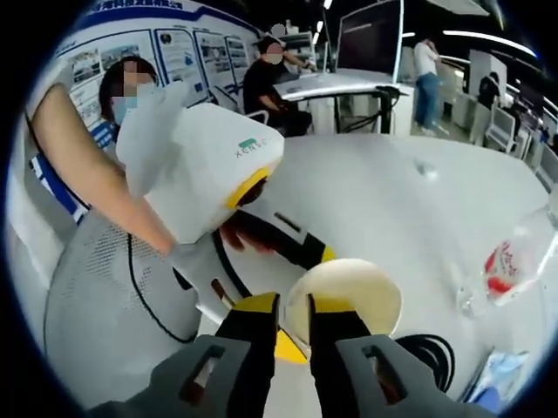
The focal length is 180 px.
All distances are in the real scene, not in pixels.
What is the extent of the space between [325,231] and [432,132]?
3.286 metres

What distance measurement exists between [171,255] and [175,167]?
6.2 cm

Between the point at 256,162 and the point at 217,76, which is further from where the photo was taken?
the point at 217,76

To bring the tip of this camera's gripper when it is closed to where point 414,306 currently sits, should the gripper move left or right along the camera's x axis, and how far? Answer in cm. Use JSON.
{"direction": "right", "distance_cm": 12.4}

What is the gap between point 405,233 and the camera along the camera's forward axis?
0.700 ft

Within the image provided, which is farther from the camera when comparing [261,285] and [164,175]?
[261,285]

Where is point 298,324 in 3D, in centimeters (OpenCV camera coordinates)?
(0.5, 6.9, 9.9)

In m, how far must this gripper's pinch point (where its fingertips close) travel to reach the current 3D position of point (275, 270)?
0.091

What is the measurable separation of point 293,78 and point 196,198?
1.994 ft

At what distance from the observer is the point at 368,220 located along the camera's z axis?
0.240 m

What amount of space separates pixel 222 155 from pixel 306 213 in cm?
20.8

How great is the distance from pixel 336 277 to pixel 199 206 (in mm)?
95

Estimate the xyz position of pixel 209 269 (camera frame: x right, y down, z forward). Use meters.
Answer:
(-0.051, 0.036, 0.106)

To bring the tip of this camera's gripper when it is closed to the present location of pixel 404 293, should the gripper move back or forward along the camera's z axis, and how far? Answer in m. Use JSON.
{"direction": "forward", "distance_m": 0.033}

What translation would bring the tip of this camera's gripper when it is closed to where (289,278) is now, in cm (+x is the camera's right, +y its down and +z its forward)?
(-1.1, 2.0, 7.5)

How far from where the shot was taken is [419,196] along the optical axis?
25.4 cm

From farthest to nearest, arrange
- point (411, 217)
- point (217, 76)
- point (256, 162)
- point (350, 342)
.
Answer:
1. point (217, 76)
2. point (411, 217)
3. point (256, 162)
4. point (350, 342)

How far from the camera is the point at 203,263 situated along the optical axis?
4.10 inches

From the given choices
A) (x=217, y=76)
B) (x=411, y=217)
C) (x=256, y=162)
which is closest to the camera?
(x=256, y=162)

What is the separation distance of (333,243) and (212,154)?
191 millimetres

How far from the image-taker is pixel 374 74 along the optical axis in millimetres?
312

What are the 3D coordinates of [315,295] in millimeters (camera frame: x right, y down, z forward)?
(16, 53, 109)

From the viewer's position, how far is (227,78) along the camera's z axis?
7.689 feet

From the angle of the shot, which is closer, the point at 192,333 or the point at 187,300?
the point at 192,333

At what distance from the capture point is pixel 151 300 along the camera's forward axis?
0.193 meters

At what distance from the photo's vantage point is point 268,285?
20.0 cm

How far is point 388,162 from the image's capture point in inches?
13.05
